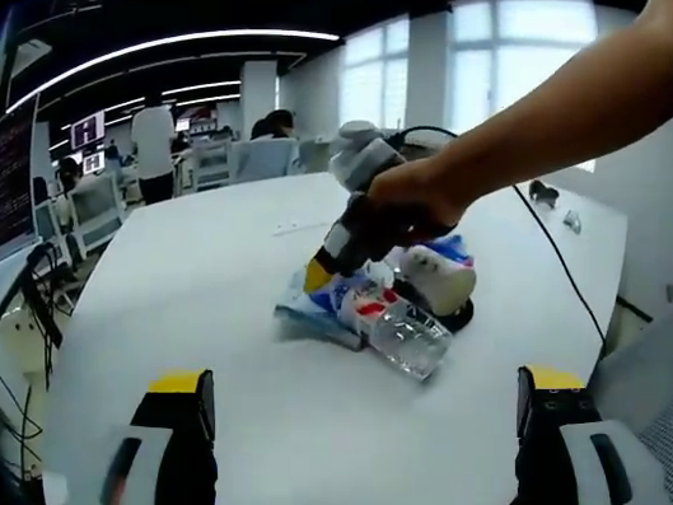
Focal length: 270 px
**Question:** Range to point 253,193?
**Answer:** It's roughly 87.9 centimetres from the lens.

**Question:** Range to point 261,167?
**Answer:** It's roughly 166.9 centimetres from the lens.

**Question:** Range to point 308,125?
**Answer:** It's roughly 535.7 centimetres from the lens.

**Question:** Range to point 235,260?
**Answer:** It's roughly 46.5 centimetres from the lens.

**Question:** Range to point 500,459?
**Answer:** It's roughly 14.3 centimetres from the lens.

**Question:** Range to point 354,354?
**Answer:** It's roughly 27.5 centimetres from the lens.

